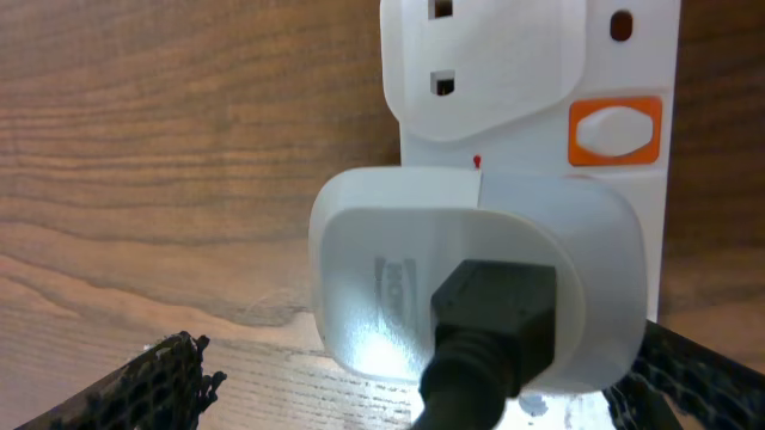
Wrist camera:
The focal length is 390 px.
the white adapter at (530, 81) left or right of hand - Right.
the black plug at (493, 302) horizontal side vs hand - Right.
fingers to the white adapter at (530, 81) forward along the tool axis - 1 in.
